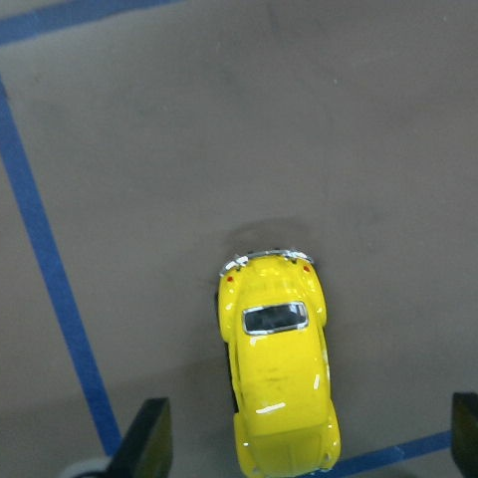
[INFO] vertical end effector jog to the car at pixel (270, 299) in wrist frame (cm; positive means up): +3.3
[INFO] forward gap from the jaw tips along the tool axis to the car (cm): 2.7
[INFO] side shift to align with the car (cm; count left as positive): +1.4
